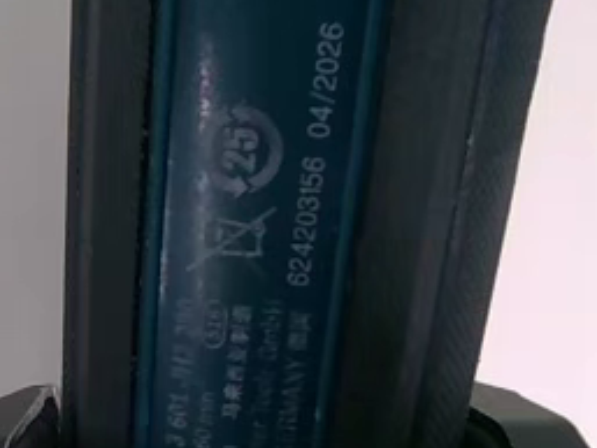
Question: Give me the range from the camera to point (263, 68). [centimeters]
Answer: Around 6.4 cm.

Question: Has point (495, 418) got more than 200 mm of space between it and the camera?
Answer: No

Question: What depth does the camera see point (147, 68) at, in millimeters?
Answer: The depth is 65 mm.

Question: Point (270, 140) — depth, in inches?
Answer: Around 2.5 in.

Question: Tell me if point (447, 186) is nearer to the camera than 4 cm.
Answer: No

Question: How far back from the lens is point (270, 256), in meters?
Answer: Around 0.065 m.

